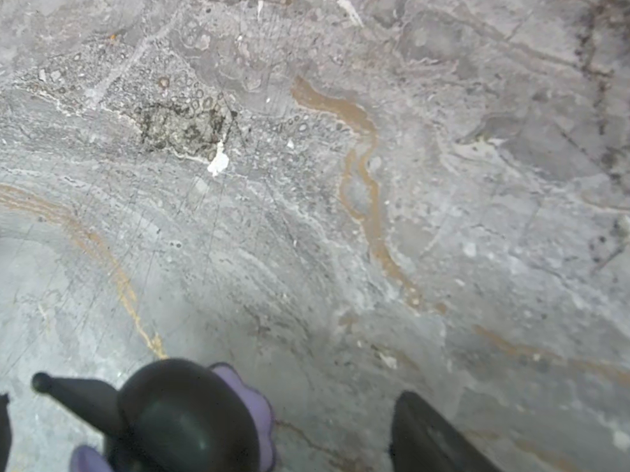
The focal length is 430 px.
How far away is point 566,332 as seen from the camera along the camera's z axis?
129 millimetres

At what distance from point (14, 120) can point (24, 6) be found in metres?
0.058

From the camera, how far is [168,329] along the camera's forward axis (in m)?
0.139

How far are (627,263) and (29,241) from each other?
186 mm

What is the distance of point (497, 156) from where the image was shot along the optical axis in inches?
5.38

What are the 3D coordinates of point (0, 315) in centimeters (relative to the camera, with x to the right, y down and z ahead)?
(-12.0, 3.0, 14.5)

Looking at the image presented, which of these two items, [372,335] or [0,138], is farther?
[0,138]

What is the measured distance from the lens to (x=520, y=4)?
0.467 ft

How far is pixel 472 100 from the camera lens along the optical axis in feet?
0.459

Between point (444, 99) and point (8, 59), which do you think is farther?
point (8, 59)

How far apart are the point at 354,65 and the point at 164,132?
0.233 feet

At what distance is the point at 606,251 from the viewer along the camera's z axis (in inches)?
5.15

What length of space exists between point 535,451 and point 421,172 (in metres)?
0.069

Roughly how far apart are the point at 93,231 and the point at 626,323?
0.156 metres

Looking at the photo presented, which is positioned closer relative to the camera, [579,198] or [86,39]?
[579,198]

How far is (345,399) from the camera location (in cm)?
13.1

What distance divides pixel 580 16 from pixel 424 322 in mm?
94

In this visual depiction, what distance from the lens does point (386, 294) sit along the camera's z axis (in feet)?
0.440

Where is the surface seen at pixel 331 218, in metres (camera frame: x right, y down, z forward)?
(0.004, -0.006, 0.139)

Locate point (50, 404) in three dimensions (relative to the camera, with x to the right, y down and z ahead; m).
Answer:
(-0.091, 0.055, 0.138)

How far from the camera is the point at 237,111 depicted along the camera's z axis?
5.81 inches
